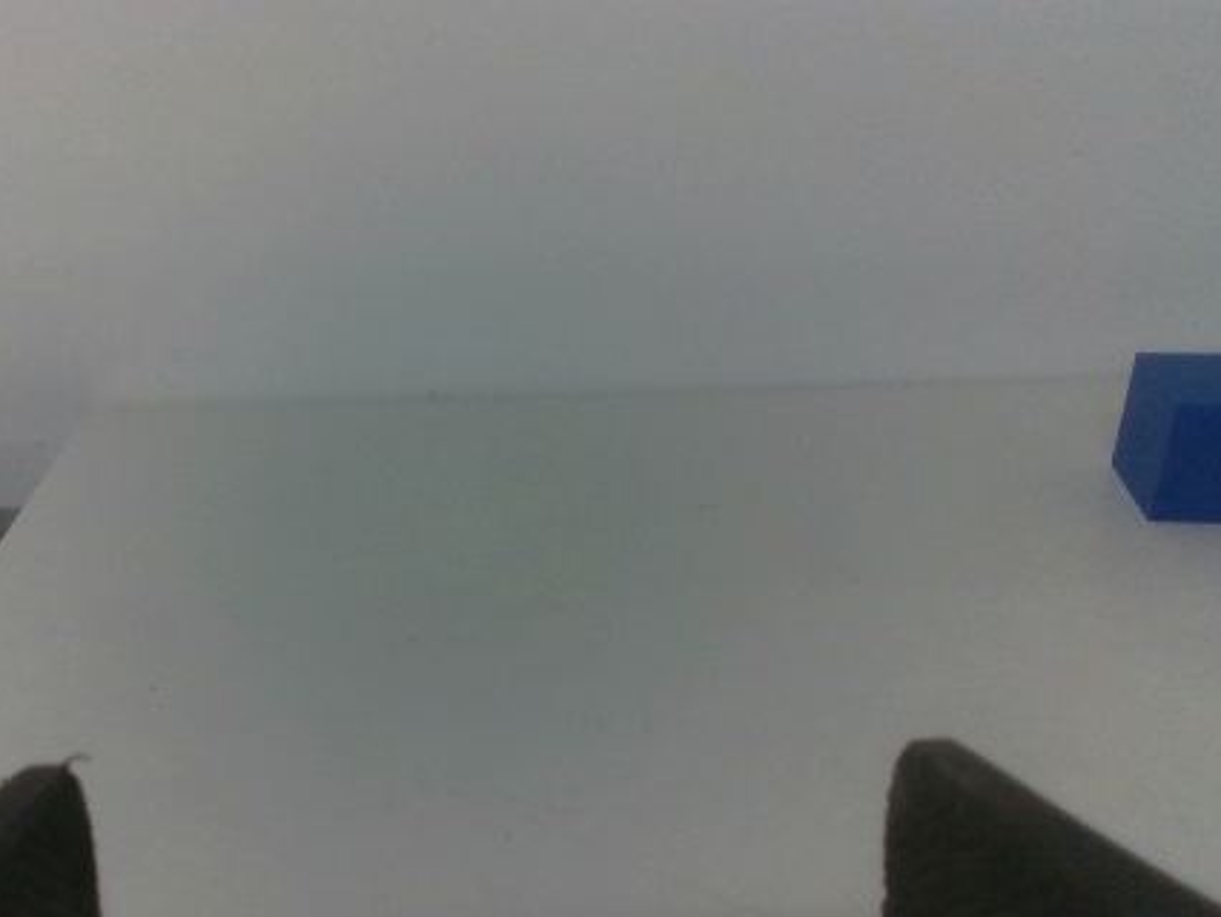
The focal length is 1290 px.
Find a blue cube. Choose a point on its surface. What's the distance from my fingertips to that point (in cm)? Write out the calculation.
Where the fingertips would meet: pixel (501, 834), depth ~ 11.9 cm
Blue cube: pixel (1213, 434), depth ~ 47.7 cm
Ahead = object depth - fingertip depth = 47.7 - 11.9 = 35.8 cm
Right of the fingertips ~ 27.1 cm
Down from the fingertips ~ -6.1 cm
Distance = sqrt(ahead**2 + right**2 + down**2) = sqrt(35.8**2 + 27.1**2 + (-6.1)**2) = 45.3 cm
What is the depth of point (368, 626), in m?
0.464
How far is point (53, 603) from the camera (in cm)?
48.9
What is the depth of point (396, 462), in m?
0.579
